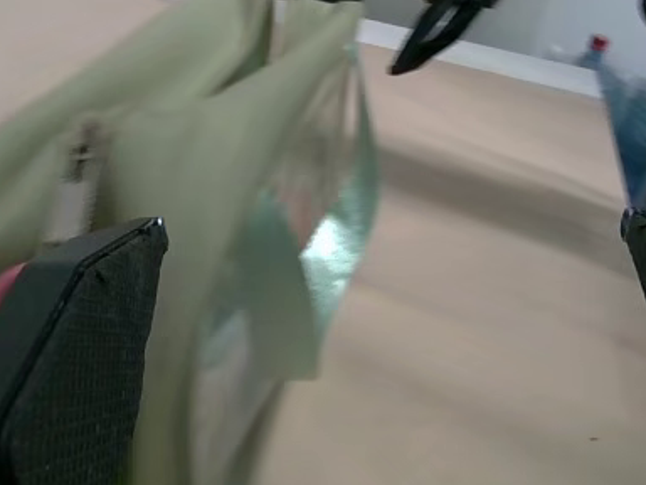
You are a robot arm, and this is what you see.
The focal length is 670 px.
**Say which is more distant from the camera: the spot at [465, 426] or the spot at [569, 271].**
The spot at [569, 271].

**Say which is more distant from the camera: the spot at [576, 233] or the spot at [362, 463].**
The spot at [576, 233].

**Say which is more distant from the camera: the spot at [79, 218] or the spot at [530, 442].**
The spot at [530, 442].

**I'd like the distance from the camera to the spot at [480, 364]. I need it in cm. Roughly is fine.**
34 centimeters.

